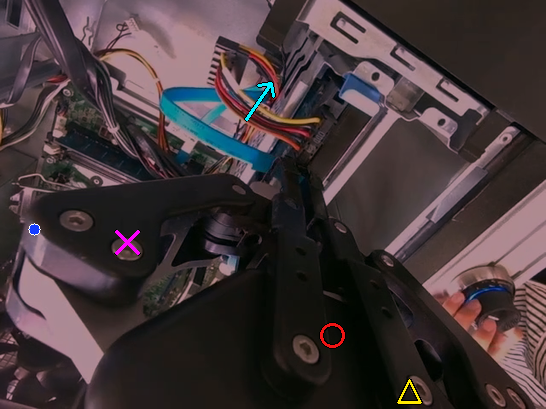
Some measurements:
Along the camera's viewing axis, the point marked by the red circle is 78 mm out.
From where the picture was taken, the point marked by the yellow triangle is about 64 mm away.
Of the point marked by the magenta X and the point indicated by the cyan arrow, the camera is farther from the point indicated by the cyan arrow.
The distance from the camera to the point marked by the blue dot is 64 mm.
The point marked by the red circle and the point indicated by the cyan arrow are 157 mm apart.
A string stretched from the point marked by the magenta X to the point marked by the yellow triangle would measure 64 mm.
